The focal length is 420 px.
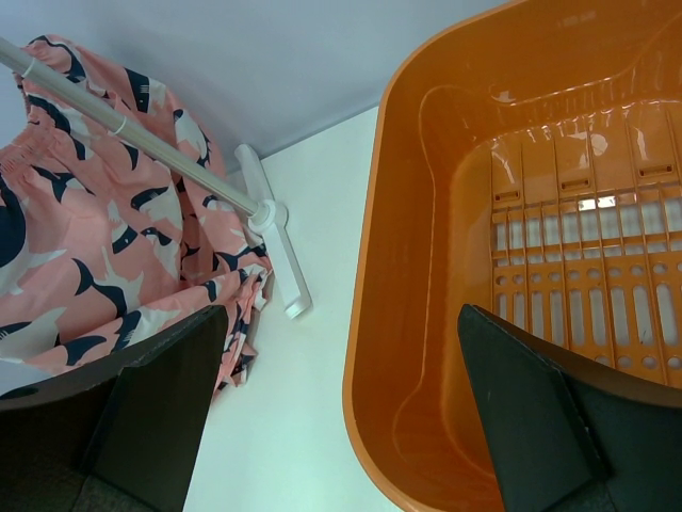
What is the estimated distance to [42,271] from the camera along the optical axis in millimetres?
376

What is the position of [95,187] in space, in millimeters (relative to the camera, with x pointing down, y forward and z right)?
(-83, 467, -283)

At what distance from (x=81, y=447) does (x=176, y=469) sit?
1.75 inches

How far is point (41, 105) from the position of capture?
436mm

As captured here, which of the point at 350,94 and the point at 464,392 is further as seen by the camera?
the point at 350,94

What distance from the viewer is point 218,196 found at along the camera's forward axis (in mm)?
563

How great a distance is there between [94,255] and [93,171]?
117mm

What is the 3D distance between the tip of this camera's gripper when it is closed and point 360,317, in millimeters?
150

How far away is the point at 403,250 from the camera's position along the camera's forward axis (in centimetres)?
36.3

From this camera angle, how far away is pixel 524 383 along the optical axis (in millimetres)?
98

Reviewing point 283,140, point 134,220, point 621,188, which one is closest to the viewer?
point 621,188

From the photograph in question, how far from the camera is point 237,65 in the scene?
23.48 inches

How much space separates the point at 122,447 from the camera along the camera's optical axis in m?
0.08

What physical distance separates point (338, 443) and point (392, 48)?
511mm

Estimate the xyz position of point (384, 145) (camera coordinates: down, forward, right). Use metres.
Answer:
(-0.099, 0.358, 0.033)

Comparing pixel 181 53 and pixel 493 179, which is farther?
pixel 181 53

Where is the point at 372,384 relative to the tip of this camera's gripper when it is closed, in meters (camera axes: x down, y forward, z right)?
(0.068, 0.146, 0.021)

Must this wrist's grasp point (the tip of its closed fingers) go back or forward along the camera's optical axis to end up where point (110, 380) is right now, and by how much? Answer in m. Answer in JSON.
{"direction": "back", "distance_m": 0.067}

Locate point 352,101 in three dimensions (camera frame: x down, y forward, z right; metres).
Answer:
(-0.251, 0.660, 0.011)

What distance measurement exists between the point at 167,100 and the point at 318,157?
0.23 meters

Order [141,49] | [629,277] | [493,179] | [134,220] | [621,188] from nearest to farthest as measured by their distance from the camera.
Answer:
[629,277]
[621,188]
[493,179]
[134,220]
[141,49]

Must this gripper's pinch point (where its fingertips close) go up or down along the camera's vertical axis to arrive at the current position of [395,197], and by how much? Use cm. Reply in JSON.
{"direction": "up", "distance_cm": 7.4}

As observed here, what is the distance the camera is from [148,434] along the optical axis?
9.3 centimetres

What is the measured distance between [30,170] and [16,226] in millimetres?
64

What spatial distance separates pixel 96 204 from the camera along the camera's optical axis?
431 mm

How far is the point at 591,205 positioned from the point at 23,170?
0.54m

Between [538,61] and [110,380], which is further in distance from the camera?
[538,61]
